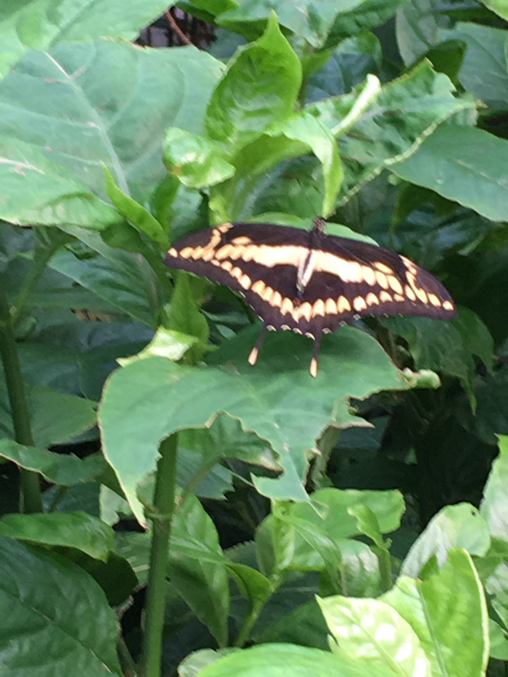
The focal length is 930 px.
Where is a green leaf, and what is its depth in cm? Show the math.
Location: (241, 397)
Opposite edges: (103, 427), (398, 373)
Size in the image = sqrt((398 - 103)^2 + (427 - 373)^2) = 300 px
Physical size: about 10.0 cm
Depth = focal length * physical size / size in the image = 930 * 10.0 / 300 = 31.0 cm
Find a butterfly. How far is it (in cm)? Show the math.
Location: (308, 277)
Opposite edges: (168, 252), (454, 305)
Size in the image = sqrt((454 - 168)^2 + (305 - 252)^2) = 291 px
Physical size: about 11.8 cm
Depth = focal length * physical size / size in the image = 930 * 11.8 / 291 = 37.7 cm
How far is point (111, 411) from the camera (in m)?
0.300
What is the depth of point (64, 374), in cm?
50.2
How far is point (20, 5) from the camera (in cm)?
39.1
